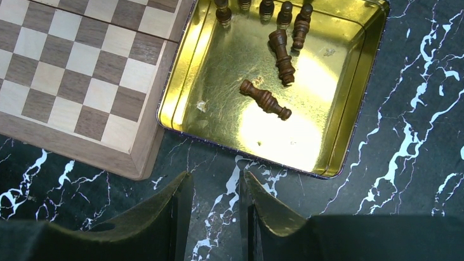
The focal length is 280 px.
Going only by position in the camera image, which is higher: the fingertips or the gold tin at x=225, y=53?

The gold tin at x=225, y=53 is higher in the camera image.

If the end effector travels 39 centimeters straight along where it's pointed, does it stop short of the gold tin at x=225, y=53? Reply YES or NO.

NO

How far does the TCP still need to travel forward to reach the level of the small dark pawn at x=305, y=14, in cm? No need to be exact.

19 centimeters ahead.

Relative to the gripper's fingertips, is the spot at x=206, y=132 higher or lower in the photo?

The spot at x=206, y=132 is higher in the photo.

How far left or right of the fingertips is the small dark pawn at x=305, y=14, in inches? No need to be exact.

I'd say 3 inches to the right.

